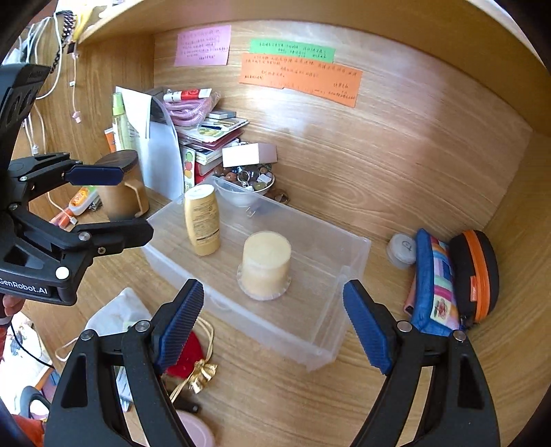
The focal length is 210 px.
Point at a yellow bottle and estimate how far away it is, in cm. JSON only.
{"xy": [199, 200], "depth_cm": 23.1}
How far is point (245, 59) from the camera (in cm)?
28.5
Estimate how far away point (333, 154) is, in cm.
33.4
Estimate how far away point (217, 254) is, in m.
0.305
